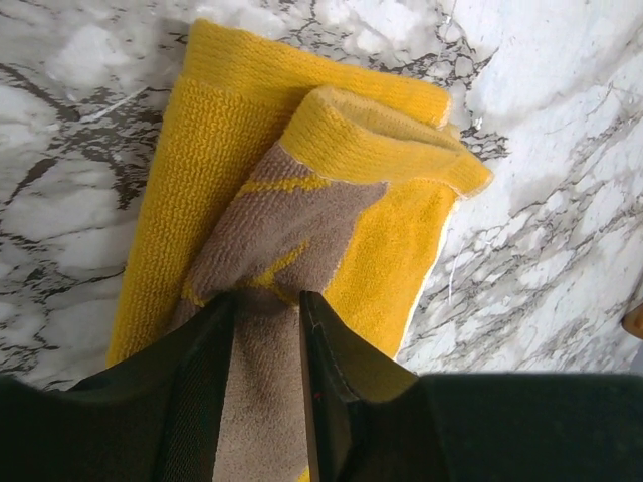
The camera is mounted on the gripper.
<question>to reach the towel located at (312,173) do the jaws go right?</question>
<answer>Yep.</answer>
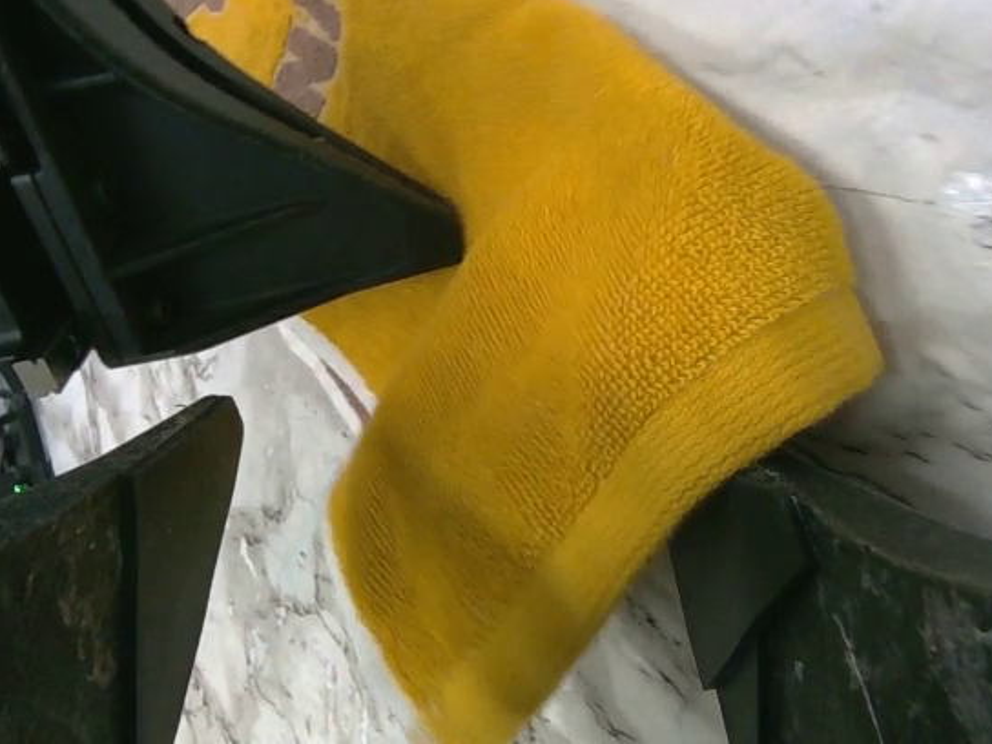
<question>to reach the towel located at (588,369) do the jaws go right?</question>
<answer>Yep.</answer>
